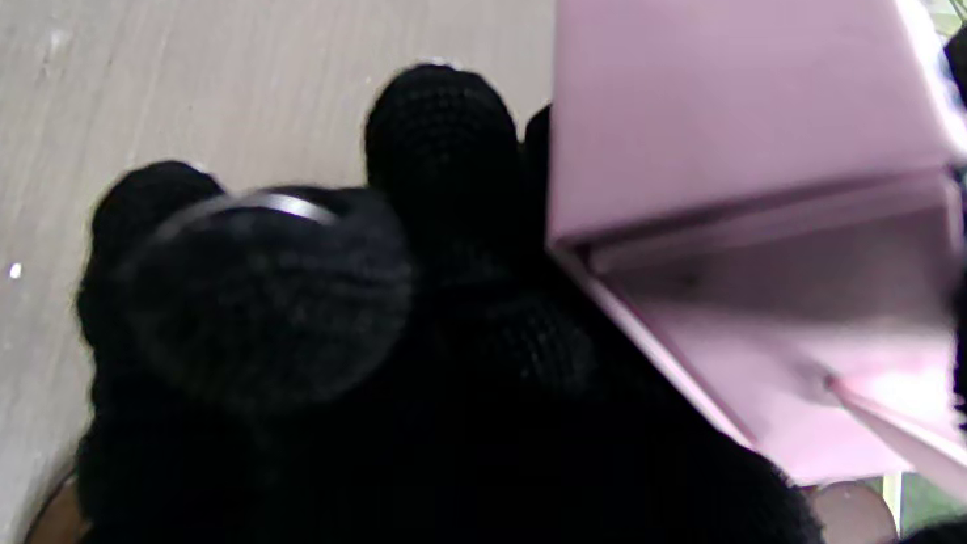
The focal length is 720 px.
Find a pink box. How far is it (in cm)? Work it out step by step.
Pixel: (765, 152)
Endpoints: (554, 108), (965, 115)
Apparent size = √((965 - 554)² + (115 - 108)²) = 411 px
True size ≈ 3.8 cm
Depth = focal length × true size / apparent size = 720 × 3.8 / 411 = 6.7 cm
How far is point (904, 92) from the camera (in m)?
0.064
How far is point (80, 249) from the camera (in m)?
0.180
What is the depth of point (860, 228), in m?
0.064
